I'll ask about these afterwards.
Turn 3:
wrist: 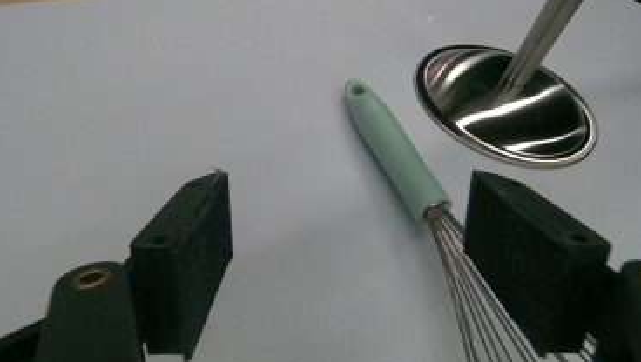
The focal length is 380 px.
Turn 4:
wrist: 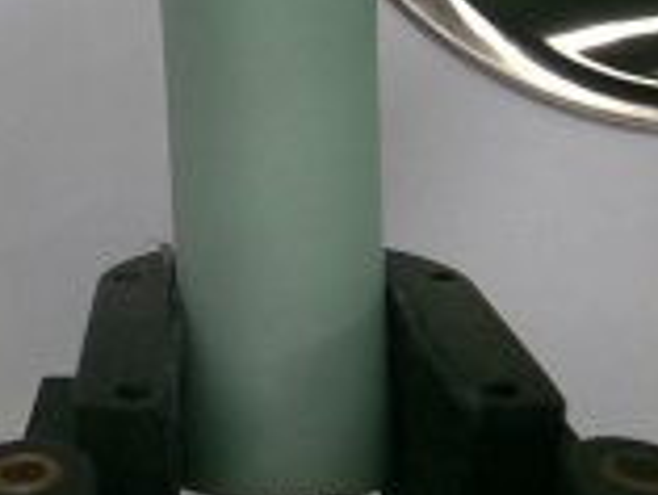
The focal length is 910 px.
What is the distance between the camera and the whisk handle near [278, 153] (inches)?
3.4
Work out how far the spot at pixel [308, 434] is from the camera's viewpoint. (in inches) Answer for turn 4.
3.6
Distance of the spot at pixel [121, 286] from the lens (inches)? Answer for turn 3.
2.4
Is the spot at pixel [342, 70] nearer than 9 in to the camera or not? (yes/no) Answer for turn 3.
No.
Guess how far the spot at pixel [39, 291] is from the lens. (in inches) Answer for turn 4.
5.8
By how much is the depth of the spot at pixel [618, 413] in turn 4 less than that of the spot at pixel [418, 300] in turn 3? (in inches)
1.1
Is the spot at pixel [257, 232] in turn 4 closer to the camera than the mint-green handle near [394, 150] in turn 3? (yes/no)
Yes.
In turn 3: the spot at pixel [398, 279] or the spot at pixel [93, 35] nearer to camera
spot at pixel [398, 279]
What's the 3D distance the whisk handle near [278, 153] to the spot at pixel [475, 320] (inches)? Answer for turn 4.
1.0
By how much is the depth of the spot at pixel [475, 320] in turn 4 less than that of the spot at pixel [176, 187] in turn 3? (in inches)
5.0
